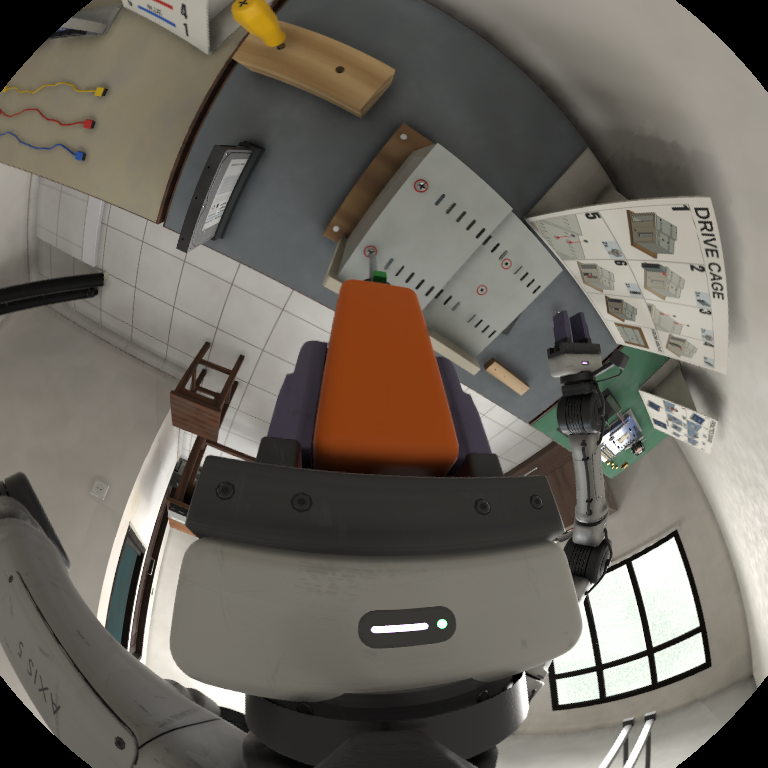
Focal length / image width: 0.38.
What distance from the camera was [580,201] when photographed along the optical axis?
34.5 cm

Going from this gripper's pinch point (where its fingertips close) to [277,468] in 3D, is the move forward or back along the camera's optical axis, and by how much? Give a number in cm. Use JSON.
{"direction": "back", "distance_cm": 6.9}

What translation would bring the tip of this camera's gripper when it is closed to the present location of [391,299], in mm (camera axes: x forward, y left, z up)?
(3, -8, 39)

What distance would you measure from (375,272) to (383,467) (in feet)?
0.387

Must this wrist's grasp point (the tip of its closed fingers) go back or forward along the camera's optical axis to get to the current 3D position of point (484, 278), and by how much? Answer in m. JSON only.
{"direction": "forward", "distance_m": 0.160}

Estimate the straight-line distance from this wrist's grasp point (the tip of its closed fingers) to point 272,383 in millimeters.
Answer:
1718

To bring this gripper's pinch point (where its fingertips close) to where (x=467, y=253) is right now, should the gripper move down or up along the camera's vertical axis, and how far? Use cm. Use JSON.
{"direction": "up", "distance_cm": 12.7}

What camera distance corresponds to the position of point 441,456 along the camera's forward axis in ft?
0.251

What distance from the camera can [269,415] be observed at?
190.4 cm

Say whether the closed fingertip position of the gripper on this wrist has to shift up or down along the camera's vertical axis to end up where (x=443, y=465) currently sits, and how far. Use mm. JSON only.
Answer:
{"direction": "down", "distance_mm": 24}

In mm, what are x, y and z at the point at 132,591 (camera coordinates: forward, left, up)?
(1119, 1792, -1479)

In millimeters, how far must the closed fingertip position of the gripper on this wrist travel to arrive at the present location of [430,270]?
186

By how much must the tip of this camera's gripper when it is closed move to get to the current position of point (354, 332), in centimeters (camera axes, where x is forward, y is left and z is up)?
(-2.4, 0.6, 1.8)

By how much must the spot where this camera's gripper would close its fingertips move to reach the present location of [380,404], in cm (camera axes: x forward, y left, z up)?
(-4.8, -0.4, -0.7)

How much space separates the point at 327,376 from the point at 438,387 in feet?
0.119

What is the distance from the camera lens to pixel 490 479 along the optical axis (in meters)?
0.072

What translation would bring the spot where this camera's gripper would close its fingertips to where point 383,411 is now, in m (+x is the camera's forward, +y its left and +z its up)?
(-0.050, -0.005, -0.009)

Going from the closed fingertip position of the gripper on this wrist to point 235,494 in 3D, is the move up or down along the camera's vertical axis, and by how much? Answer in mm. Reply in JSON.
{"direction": "down", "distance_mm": 25}

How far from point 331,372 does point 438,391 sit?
35mm

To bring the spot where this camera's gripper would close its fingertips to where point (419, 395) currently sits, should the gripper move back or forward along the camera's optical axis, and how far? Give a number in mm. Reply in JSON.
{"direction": "back", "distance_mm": 42}
